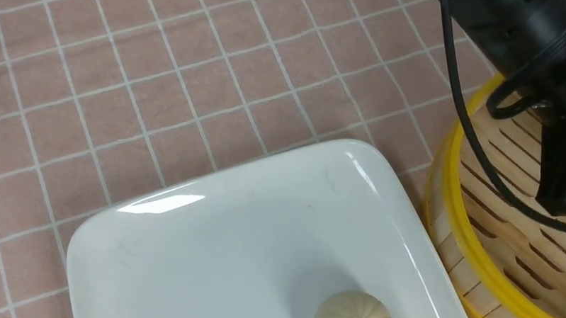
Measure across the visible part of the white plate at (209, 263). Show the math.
Physical size ≈ 25.4 cm
Opposite edges: (72, 303), (457, 297)
Size in the image = √((457 - 72)² + (303 - 297)²) = 385 px
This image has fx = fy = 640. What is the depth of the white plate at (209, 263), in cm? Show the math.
Distance from the camera = focal length · physical size / size in the image = 640 · 25.4 / 385 = 42.2 cm
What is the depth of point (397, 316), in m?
0.44
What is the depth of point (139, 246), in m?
0.45
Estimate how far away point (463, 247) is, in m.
0.41
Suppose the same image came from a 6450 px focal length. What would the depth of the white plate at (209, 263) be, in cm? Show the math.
Distance from the camera = focal length · physical size / size in the image = 6450 · 25.4 / 385 = 425.5 cm
